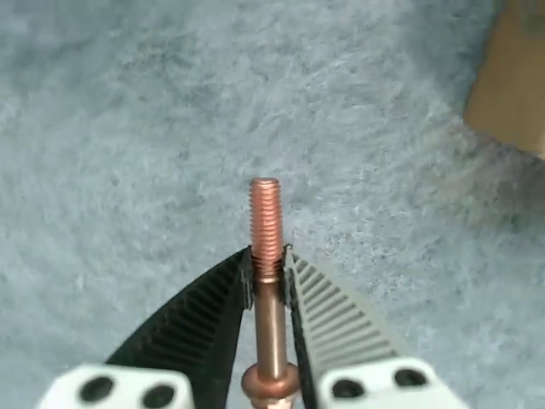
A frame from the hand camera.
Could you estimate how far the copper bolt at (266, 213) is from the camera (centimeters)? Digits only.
12.2
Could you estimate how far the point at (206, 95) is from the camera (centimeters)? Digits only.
16.2
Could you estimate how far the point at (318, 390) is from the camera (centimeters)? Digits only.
7.2
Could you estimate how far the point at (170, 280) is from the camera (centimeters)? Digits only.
18.9
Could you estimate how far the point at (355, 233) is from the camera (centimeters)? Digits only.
18.0
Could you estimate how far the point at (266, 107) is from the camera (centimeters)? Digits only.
16.3
